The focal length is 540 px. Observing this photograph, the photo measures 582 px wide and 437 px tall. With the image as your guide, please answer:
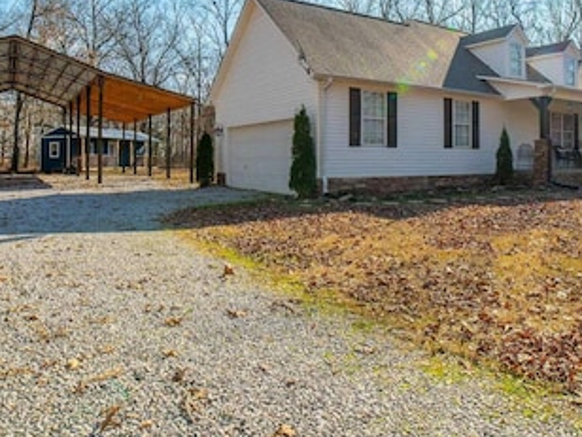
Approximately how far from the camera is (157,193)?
1583cm

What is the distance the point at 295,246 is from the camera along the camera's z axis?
7.95 metres

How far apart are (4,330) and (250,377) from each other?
87.5 inches

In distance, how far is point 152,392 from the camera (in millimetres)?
3493

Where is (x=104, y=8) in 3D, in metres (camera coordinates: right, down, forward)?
(-11.53, -13.26, 33.66)

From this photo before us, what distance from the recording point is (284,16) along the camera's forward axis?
47.1ft

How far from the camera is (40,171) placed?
28998mm

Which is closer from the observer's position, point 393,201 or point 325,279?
point 325,279

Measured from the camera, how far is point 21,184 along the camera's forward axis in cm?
1877

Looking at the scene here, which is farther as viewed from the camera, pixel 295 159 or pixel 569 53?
pixel 569 53

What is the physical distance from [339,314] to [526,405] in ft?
6.64

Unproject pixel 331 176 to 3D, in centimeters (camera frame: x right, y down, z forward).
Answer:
(105, -107, 1322)

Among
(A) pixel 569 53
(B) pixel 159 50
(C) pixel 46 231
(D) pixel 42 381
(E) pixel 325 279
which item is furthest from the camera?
(B) pixel 159 50

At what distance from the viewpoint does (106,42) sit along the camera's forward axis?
3410 cm

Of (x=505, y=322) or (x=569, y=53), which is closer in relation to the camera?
(x=505, y=322)

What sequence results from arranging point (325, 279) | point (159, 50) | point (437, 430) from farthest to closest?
point (159, 50)
point (325, 279)
point (437, 430)

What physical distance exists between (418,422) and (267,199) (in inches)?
421

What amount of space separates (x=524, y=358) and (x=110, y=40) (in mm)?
35628

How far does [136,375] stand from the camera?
3745 millimetres

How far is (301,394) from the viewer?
339 cm

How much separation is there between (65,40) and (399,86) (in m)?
24.9

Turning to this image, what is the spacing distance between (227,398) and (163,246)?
494 cm

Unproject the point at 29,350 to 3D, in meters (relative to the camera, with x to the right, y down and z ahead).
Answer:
(-1.84, 0.91, 4.19)
